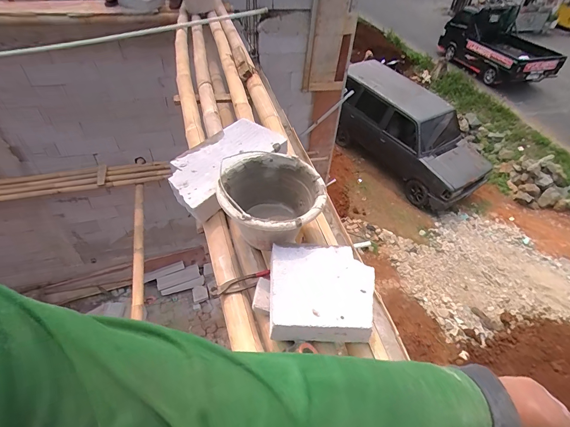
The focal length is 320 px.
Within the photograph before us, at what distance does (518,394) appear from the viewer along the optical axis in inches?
13.39

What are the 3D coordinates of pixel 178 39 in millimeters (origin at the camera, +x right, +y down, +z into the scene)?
(-585, -955, 1770)

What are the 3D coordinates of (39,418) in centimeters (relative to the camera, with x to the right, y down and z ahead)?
(-12.2, 10.2, 16.0)

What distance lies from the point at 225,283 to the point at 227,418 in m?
0.570

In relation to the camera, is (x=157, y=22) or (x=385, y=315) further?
(x=157, y=22)

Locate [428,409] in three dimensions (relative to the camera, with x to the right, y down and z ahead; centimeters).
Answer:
(11.7, 16.0, 26.3)

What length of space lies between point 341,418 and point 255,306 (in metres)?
0.476

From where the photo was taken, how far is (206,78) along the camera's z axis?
1.655 m

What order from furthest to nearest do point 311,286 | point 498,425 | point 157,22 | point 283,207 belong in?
point 157,22 → point 283,207 → point 311,286 → point 498,425

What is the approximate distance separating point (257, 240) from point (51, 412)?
656 mm

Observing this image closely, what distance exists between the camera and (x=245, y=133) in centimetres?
104.9

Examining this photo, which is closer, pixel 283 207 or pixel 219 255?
pixel 219 255

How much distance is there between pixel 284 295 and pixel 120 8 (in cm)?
260.9

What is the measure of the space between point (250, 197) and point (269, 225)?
227mm

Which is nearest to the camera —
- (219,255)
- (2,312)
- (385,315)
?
(2,312)

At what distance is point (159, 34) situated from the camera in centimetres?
202.3

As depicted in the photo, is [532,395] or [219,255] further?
[219,255]

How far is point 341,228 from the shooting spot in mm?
1741

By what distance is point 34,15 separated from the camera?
6.621 feet

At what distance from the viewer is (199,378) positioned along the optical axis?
20.1cm

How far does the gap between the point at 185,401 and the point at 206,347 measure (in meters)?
0.037

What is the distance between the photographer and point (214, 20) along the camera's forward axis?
1842 millimetres

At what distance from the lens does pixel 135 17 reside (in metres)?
2.355
